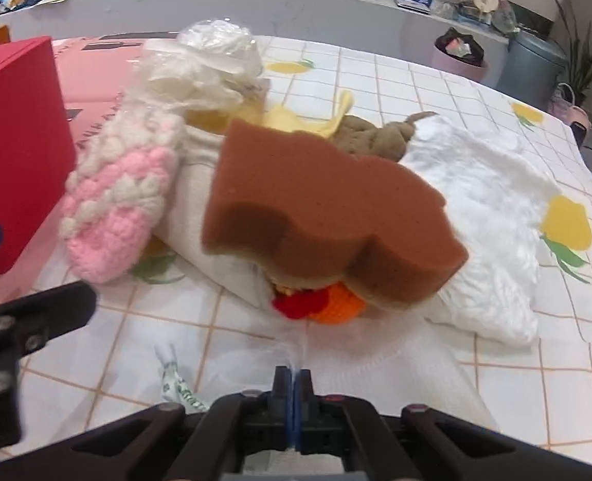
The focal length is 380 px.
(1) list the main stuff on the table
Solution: brown sponge, pink and white knitted item, white cloth, clear plastic, red box
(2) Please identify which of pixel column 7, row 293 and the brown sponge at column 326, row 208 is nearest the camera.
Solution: The brown sponge at column 326, row 208 is nearer.
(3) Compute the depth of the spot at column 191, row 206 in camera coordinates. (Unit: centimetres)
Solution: Depth: 21.4 centimeters.
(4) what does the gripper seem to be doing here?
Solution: It seems to be picking up or sorting items from a pile on the table.
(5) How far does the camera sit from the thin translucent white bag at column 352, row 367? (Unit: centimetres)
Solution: It's about 19.4 centimeters away.
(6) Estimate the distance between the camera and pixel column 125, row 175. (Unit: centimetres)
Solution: 18.5 centimeters, roughly.
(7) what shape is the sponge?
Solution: It's a thick, elongated block with wavy sides.
